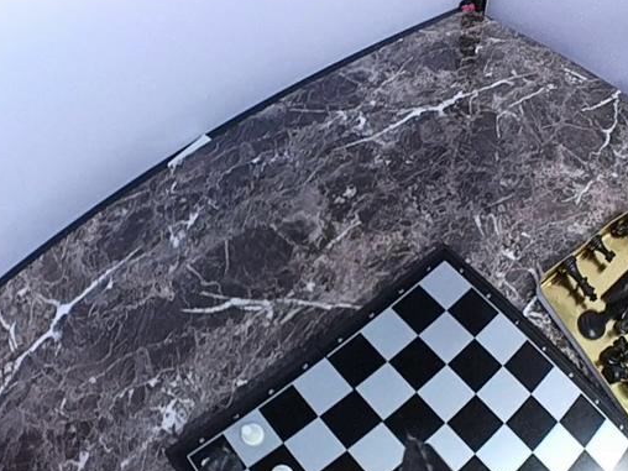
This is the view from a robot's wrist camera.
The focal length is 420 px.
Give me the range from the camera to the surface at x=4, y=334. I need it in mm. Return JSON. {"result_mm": 349}
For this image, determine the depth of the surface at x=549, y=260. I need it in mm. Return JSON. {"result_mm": 354}
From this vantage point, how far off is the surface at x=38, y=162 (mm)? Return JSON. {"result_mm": 373}
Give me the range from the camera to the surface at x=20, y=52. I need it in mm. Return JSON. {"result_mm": 294}
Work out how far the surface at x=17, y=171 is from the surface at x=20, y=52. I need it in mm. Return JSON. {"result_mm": 125}
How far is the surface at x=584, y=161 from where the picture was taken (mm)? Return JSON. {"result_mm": 420}
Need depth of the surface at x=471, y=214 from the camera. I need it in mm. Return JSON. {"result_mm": 389}
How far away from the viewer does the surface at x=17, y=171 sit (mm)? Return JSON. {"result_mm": 359}
